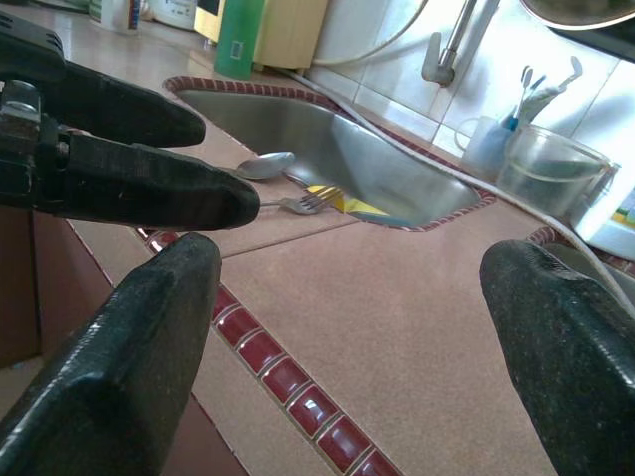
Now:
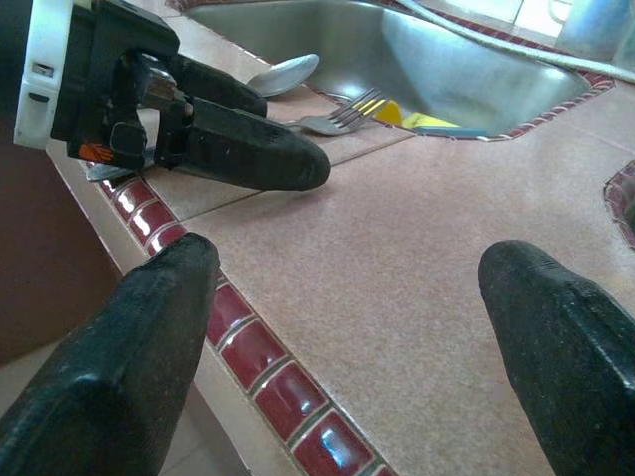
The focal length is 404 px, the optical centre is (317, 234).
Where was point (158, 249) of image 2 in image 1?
hidden
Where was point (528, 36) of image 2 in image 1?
[441, 154]
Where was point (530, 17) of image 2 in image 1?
[442, 140]
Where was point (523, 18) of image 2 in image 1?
[438, 140]
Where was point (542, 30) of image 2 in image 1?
[451, 151]
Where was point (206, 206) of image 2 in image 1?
[220, 254]
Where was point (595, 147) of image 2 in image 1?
[479, 244]
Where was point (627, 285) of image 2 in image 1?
[488, 332]
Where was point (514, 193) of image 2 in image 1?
[424, 269]
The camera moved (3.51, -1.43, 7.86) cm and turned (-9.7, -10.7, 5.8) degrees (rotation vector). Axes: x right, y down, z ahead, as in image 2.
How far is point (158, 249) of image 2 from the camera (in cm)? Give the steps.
In image 1: hidden, so can't triangulate
Depth ~ 15.8 cm
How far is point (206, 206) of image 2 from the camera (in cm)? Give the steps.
In image 1: (220, 254)
Lens distortion: small
With the camera's turn undone = (220, 254) rotated by (9.7, 10.7, -5.8) degrees = (296, 191)
Shift in x = 296 - 206 = 90 px
Pixels from centre = 296 - 317 = -21 px
Depth = (focal length * move right - pixels from centre * move ahead) / shift = (404 * 3.51 - (-21) * 7.86) / 90 = (1418.04 - (-165.06)) / 90 = 1583.1 / 90 = 17.6 cm
